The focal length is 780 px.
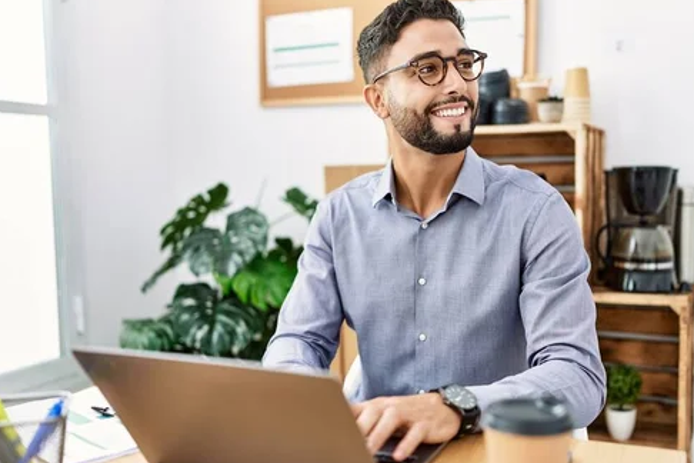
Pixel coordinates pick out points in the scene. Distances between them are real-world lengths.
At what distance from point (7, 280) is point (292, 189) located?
101 centimetres

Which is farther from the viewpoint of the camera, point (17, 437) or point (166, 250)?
point (166, 250)

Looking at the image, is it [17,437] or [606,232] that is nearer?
[17,437]

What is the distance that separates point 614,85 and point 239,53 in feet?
4.79

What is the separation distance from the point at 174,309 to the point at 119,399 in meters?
1.80

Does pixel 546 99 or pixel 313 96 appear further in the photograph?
pixel 313 96

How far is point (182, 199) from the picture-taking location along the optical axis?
3.29 m

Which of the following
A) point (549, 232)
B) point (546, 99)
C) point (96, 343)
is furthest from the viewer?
point (96, 343)

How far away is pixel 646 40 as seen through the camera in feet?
8.23

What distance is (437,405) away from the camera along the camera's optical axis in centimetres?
107

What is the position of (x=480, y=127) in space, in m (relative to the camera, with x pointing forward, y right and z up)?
(2.40, 0.41, 0.32)

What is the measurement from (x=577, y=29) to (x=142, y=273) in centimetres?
189

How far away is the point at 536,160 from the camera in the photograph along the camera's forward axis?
8.54 ft

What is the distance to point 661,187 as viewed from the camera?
7.38 feet

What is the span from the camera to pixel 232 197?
10.5 feet

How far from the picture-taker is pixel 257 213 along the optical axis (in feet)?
8.88

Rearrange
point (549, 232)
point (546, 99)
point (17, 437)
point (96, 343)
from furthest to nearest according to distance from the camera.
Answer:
point (96, 343)
point (546, 99)
point (549, 232)
point (17, 437)

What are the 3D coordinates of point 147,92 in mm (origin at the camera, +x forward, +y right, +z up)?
(3179, -802, 560)

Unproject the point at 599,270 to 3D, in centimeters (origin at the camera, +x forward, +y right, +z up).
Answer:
(238, 78, -12)

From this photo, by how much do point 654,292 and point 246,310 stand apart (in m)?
1.32

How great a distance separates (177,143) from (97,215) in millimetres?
517

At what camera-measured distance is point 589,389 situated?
4.04 ft

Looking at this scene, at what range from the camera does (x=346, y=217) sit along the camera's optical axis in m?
1.61
